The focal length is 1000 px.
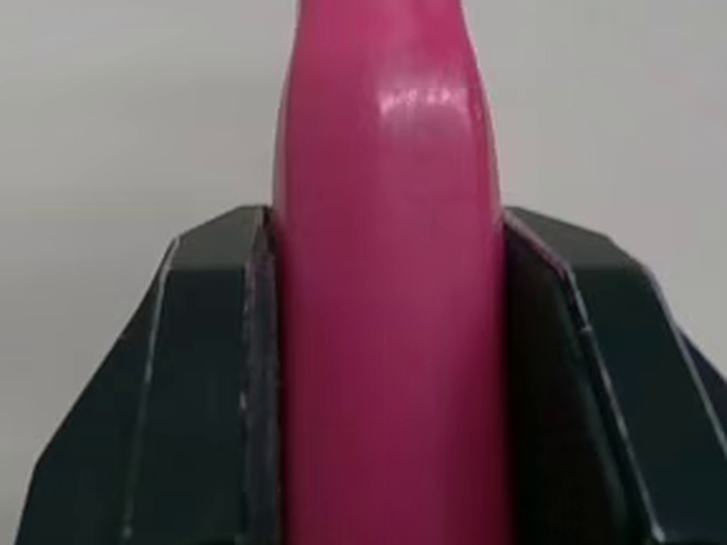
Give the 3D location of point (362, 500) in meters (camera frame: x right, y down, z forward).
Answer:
(0.000, 0.016, 0.072)

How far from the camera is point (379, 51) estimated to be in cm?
8.4

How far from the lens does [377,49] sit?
0.276 ft

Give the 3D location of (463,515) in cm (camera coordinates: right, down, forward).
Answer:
(0.7, 1.8, 7.2)

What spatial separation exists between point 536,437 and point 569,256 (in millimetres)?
14

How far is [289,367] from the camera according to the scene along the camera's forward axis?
76mm

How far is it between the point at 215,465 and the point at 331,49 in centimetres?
4.1

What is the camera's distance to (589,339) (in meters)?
0.066

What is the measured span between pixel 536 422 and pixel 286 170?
3.0 cm

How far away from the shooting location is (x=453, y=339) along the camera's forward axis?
0.075 m

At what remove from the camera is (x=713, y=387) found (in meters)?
0.063

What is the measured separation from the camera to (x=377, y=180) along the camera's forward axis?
7.9 cm

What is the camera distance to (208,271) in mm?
73

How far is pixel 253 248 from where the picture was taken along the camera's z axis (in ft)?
0.258

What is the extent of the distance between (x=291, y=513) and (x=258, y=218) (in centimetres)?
2.7

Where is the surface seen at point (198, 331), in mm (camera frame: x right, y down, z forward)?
(-11, 4, 67)
